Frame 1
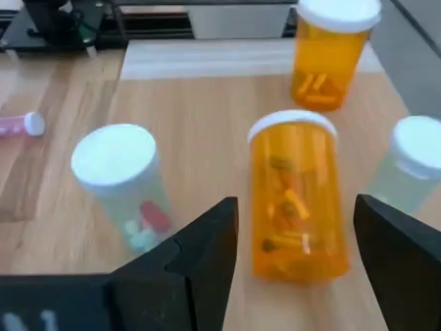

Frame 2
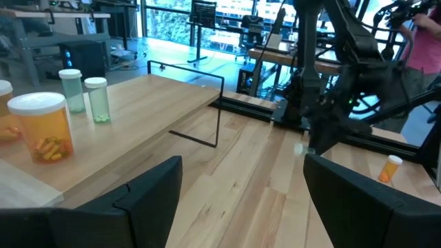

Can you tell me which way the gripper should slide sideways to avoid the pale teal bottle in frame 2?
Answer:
right
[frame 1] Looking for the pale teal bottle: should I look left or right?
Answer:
right
